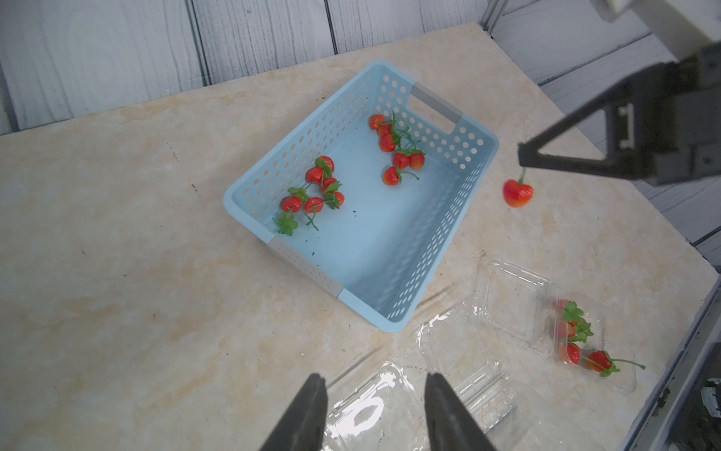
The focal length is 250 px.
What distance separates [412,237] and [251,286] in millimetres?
211

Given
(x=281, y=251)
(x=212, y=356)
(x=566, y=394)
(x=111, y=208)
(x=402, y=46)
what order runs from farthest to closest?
(x=402, y=46), (x=566, y=394), (x=111, y=208), (x=212, y=356), (x=281, y=251)

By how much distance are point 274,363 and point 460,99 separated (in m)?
0.524

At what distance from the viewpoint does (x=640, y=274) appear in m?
0.418

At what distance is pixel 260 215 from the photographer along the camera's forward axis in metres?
0.304

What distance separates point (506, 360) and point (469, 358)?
0.051 m

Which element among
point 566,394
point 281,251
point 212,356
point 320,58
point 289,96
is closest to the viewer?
point 281,251

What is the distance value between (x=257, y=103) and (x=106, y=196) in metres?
0.224

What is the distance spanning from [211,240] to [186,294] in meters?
0.062

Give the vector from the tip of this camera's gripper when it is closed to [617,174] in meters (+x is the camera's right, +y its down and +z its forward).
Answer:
(0.171, -0.089, 0.077)

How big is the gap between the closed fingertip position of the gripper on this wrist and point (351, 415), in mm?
208

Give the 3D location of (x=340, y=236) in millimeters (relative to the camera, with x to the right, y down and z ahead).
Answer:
(-34, 4, 331)

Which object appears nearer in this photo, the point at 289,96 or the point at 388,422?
the point at 388,422

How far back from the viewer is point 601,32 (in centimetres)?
50.5

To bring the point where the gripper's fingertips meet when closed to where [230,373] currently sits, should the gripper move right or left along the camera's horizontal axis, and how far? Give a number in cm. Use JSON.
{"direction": "left", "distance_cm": 13.9}

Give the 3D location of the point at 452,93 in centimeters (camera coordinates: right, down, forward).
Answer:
(17.0, -25.9, 49.9)

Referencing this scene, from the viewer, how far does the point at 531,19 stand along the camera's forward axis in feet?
1.893

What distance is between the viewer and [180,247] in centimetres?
29.2

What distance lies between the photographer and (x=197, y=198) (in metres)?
0.317

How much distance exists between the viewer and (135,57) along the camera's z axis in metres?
0.328

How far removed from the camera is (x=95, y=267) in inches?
10.55

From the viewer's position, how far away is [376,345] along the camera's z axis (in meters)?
0.292

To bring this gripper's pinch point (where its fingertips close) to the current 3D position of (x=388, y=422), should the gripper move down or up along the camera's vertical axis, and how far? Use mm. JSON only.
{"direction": "down", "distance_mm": 134}

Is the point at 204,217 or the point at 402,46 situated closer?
the point at 204,217

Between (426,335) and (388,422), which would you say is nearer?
(388,422)

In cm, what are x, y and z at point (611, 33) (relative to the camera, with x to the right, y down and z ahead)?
(48.0, -37.0, 49.6)

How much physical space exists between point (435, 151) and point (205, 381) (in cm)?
40.0
